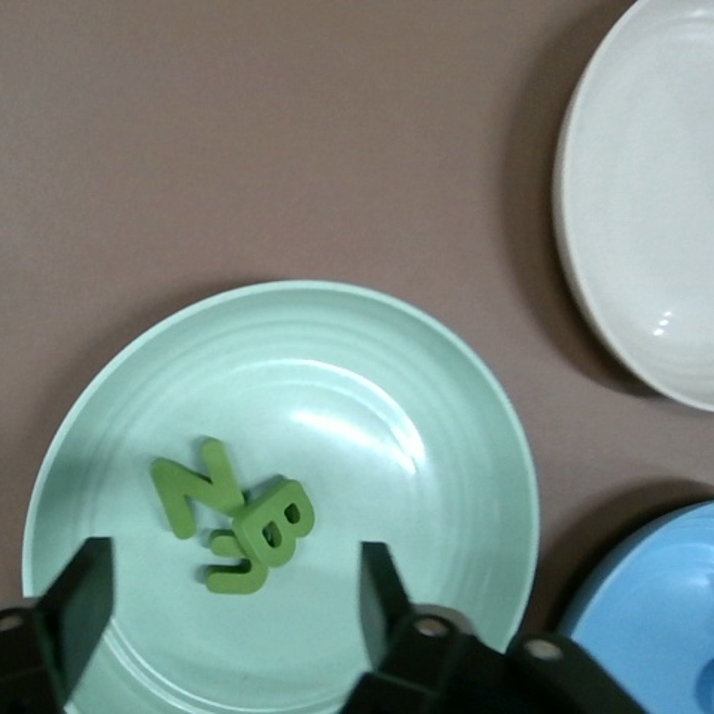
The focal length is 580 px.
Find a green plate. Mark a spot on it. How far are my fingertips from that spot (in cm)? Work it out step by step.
Where the fingertips would meet: at (236, 581), depth ~ 16.4 cm
Green plate: at (332, 387), depth ~ 23.3 cm
Ahead = object depth - fingertip depth = 23.3 - 16.4 = 6.9 cm
Right of the fingertips ~ 3.5 cm
Down from the fingertips ~ -5.2 cm
Total distance = sqrt(ahead**2 + right**2 + down**2) = sqrt(6.9**2 + 3.5**2 + (-5.2)**2) = 9.3 cm
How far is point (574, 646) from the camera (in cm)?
10.4
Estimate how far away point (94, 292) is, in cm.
21.7
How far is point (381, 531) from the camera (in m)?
0.243
